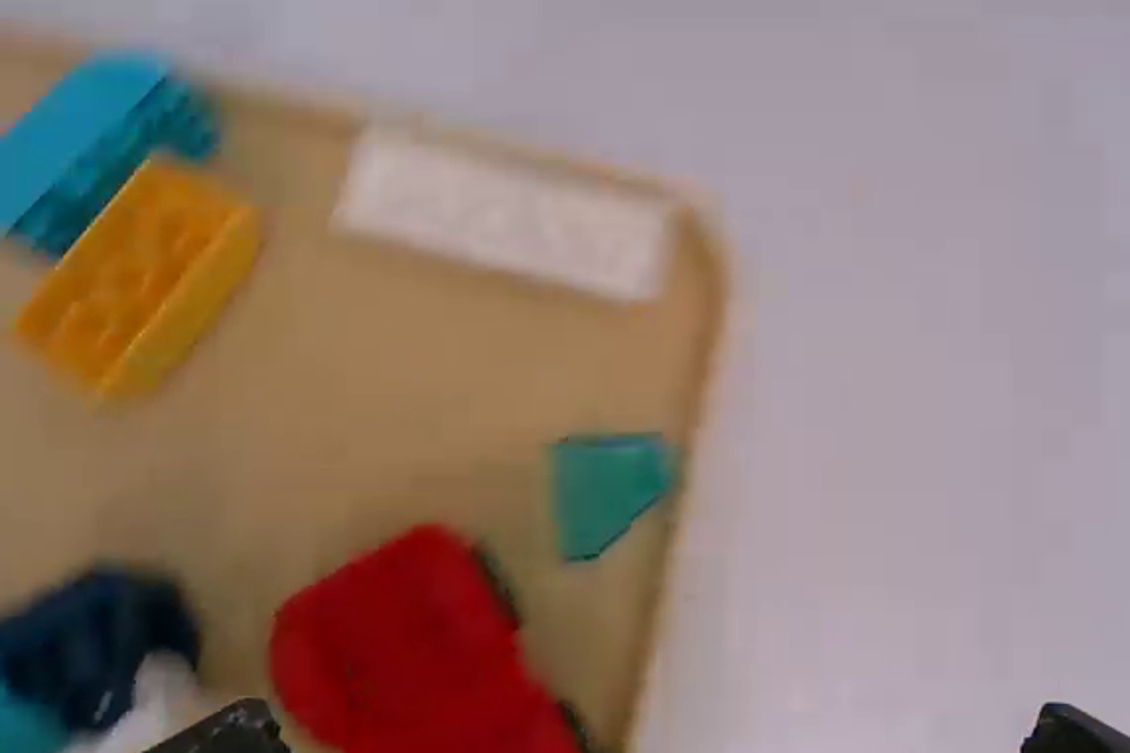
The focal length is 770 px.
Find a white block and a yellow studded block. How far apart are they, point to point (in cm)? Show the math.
White block: pixel (507, 211), depth ~ 22.6 cm
Yellow studded block: pixel (139, 280), depth ~ 20.9 cm
Difference across the image ~ 10.1 cm
Depth difference = 22.6 - 20.9 = 1.7 cm
Straight-line distance = sqrt(difference across the image**2 + depth difference**2) = sqrt(10.1**2 + 1.7**2) = 10.2 cm
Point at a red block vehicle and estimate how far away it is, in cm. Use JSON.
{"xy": [444, 726], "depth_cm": 18.8}
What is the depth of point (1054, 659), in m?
0.23
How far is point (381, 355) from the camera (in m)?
0.23
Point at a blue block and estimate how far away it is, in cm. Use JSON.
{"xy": [99, 146], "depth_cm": 20.8}
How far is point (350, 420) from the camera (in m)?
0.23
